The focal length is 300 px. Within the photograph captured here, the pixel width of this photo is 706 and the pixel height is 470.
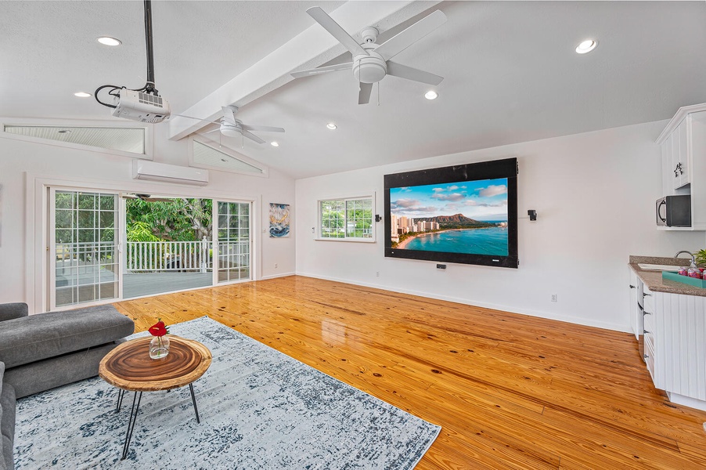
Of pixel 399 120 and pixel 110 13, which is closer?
pixel 110 13

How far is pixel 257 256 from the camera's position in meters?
6.94

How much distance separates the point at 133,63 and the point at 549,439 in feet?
15.8

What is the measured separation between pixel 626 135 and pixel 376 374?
159 inches

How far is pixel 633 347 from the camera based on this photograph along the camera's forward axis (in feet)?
10.4

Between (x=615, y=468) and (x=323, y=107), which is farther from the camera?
(x=323, y=107)

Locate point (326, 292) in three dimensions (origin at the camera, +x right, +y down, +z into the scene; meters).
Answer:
(-0.51, 1.12, 5.73)

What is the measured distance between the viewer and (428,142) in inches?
186

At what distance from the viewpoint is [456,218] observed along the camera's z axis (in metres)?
4.87

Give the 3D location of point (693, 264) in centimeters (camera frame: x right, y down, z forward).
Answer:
(285, 25, 247)

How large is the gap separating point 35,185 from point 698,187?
7742 millimetres

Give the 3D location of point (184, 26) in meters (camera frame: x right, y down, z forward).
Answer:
(-1.49, -1.84, 2.61)

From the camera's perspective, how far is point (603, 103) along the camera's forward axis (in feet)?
10.6

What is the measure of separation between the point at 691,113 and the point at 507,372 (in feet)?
9.19

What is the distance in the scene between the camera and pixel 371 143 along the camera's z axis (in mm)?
5109

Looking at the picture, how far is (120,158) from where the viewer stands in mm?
4945

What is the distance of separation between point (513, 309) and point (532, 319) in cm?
33

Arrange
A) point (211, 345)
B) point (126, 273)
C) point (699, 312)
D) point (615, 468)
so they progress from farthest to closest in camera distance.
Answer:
point (126, 273)
point (211, 345)
point (699, 312)
point (615, 468)

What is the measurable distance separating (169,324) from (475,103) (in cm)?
481

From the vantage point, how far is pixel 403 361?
9.49ft

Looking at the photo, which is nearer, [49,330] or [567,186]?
[49,330]

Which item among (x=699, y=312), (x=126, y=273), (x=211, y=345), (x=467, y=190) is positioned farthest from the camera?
(x=126, y=273)

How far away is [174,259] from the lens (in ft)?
26.8
